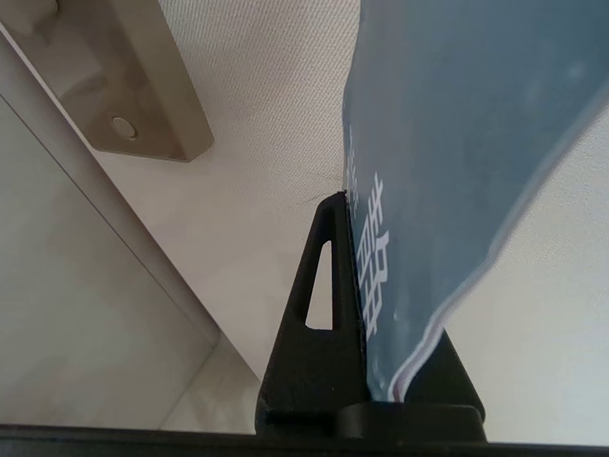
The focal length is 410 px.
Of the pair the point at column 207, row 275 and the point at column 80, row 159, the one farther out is the point at column 80, row 159.
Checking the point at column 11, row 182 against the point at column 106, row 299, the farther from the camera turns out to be the point at column 106, row 299.
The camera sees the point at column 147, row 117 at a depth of 21.2 centimetres.
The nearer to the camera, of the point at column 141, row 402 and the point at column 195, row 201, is the point at column 195, row 201.
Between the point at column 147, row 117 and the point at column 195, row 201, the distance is 9.0 centimetres.
